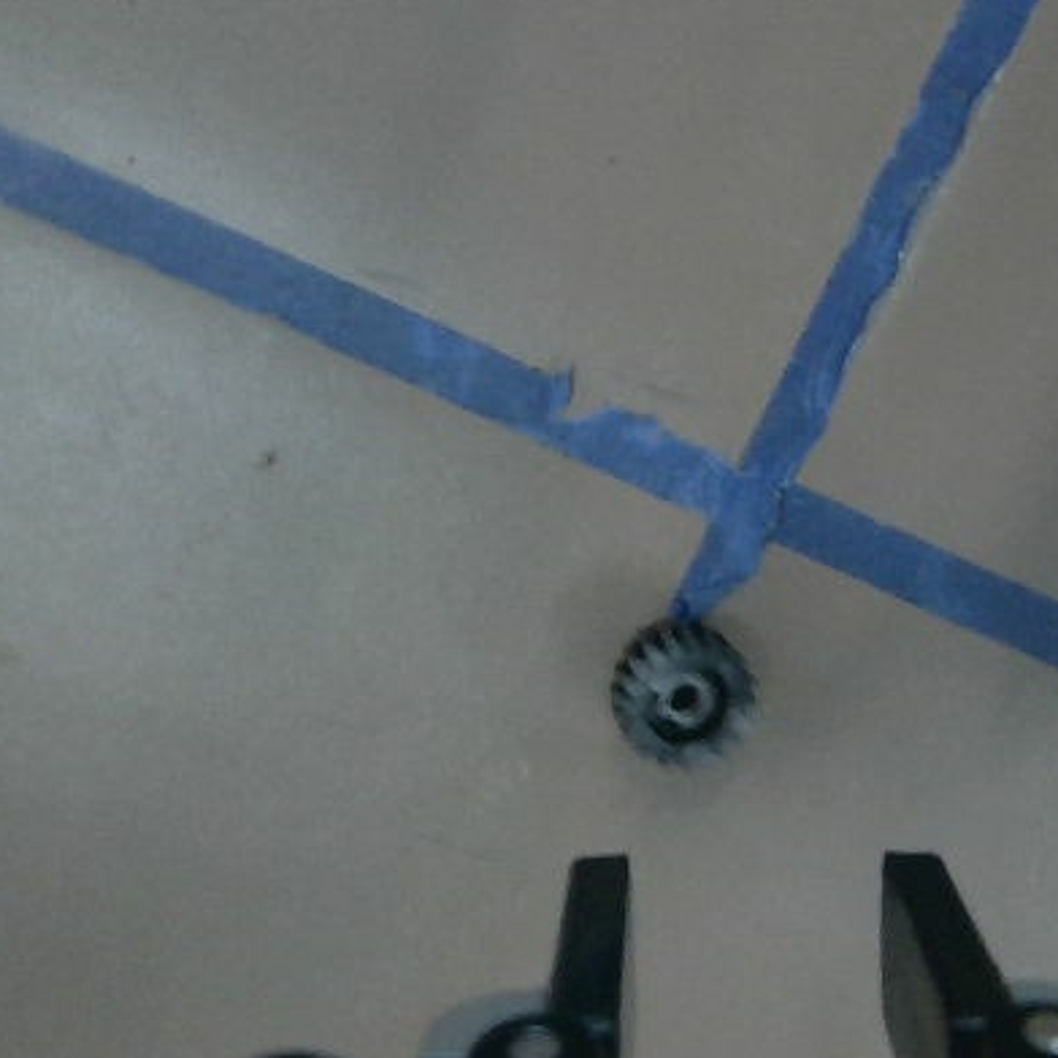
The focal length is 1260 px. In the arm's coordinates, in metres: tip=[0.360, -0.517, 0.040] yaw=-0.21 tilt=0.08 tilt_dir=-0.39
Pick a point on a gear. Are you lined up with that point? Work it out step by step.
Gear: at (685, 683)
Spot straight below the gripper: (713, 795)
Error right in the picture ≈ -0.005 m
Error up in the picture ≈ 0.022 m
Picture right, in the arm's axes = (cos(yaw), sin(yaw)) = (cos(-0.21), sin(-0.21)) = (0.978, -0.208)
Picture up, in the arm's axes = (-sin(yaw), cos(yaw)) = (0.208, 0.978)
Move = error right × picture right + error up × picture up = -0.005 × (0.978, -0.208) + 0.022 × (0.208, 0.978) = (0.000, 0.023) m
Target = tip + move = (0.360, -0.517) + (0.000, 0.023) = (0.360, -0.494) m
Distance to move = √(0.000² + 0.023²) = 0.023 m
Lined up (within 0.02 m)? 0.023 ≥ 0.02, so no
